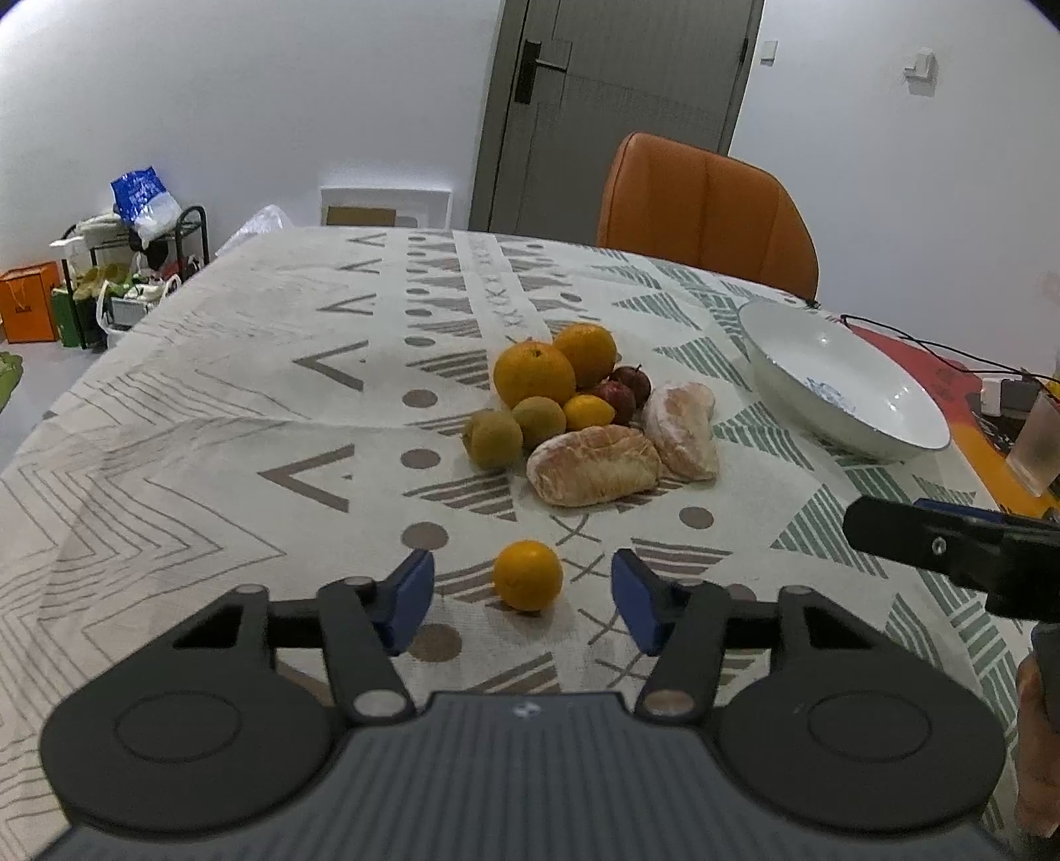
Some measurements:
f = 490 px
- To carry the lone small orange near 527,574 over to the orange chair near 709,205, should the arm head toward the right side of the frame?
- yes
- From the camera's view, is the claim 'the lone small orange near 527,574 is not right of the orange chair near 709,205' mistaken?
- no
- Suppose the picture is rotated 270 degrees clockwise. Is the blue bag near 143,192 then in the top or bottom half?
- bottom
